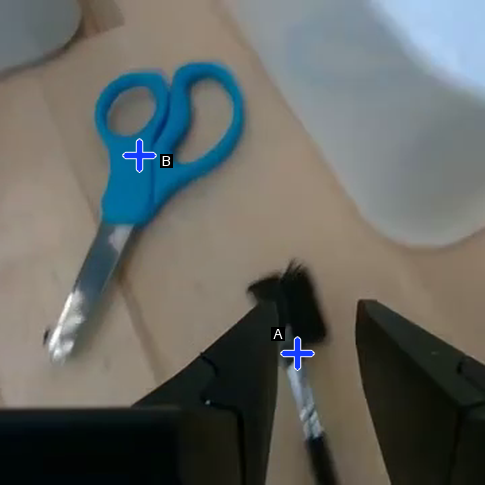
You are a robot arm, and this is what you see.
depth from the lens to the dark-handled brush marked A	13 cm
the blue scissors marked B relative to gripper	6 cm left; 3 cm up; 7 cm forward
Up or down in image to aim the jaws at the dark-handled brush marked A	down
